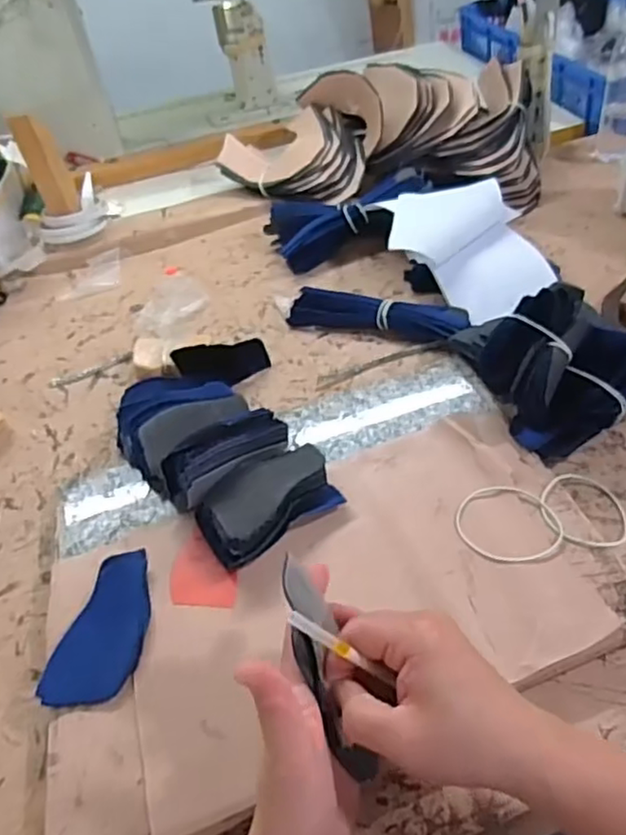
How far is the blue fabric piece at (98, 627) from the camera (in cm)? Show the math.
Edge pixels: (144, 550), (56, 708)
Real size ≈ 13.0 cm
Apparent size = √((144 - 56)² + (708 - 550)²) = 181 px
Focal length ≈ 640 px
Distance from the camera = focal length · real size / apparent size = 640 · 13.0 / 181 = 46.0 cm
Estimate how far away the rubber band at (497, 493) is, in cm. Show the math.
Edge pixels: (454, 526), (563, 527)
Real size ≈ 8.4 cm
Apparent size = √((563 - 454)² + (527 - 526)²) = 109 px
Distance from the camera = focal length · real size / apparent size = 640 · 8.4 / 109 = 49.3 cm
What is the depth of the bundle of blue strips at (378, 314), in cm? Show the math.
Edge pixels: (290, 306), (469, 327)
Real size ≈ 20.0 cm
Apparent size = √((469 - 290)² + (327 - 306)²) = 180 px
Distance from the camera = focal length · real size / apparent size = 640 · 20.0 / 180 = 71.1 cm
